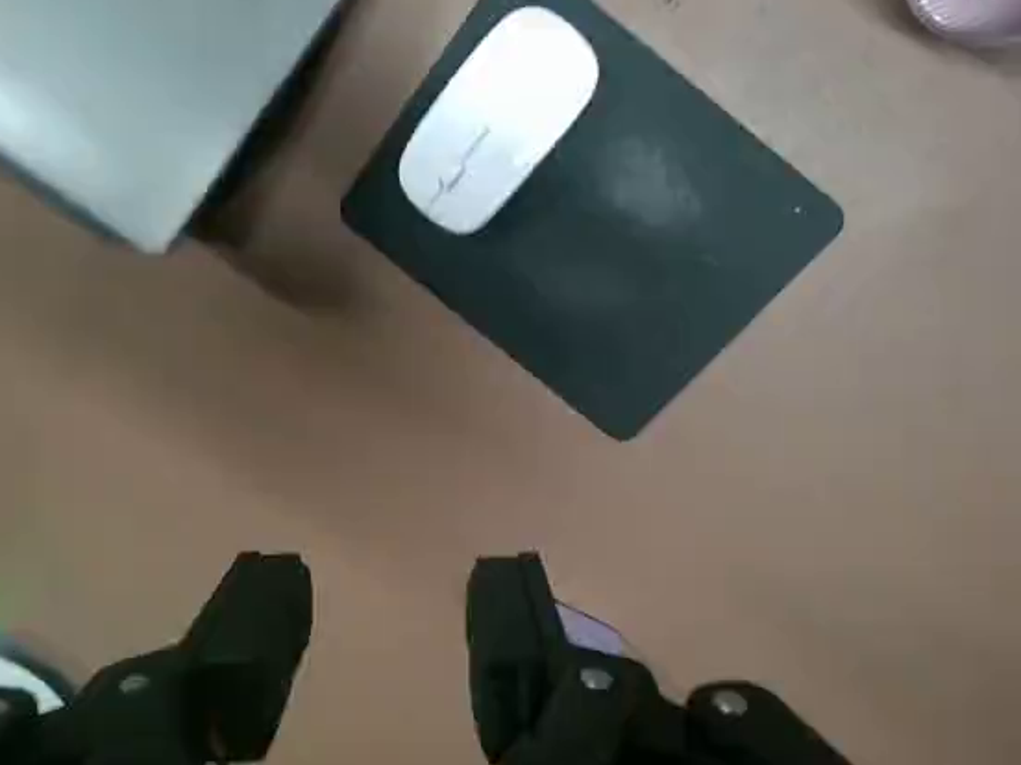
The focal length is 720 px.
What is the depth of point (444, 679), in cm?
47.6
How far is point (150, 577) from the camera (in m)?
0.498
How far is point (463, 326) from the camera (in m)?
0.399
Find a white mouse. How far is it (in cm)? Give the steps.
Location: (526, 82)
Edge pixels: (421, 212), (572, 27)
Span in the image = √((572 − 421)² + (212 − 27)²) = 239 px
Physical span ≈ 11.1 cm
Distance = focal length × physical span / span in the image = 720 × 11.1 / 239 = 33.4 cm
